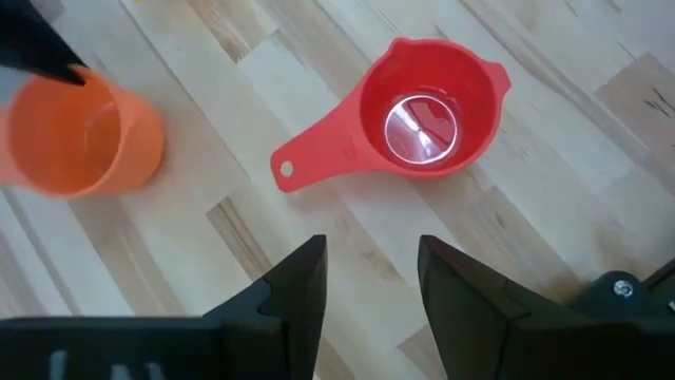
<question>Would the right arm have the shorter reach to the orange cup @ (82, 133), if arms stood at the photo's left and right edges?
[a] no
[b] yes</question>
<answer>a</answer>
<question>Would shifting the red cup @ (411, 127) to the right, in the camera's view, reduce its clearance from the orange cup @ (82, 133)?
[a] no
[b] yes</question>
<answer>a</answer>
